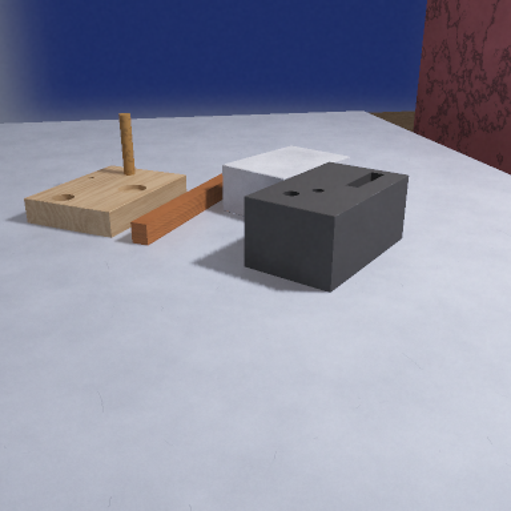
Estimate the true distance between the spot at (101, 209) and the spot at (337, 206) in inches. 8.7
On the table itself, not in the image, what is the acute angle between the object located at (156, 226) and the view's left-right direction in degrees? 66
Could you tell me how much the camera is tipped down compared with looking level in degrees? 23
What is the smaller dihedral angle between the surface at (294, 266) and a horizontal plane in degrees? 90
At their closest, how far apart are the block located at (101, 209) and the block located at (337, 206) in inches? 5.4
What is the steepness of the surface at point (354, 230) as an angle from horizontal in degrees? 90
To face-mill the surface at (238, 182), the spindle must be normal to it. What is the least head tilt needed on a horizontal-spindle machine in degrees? 0
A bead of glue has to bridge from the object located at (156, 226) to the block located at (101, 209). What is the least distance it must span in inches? 0.9
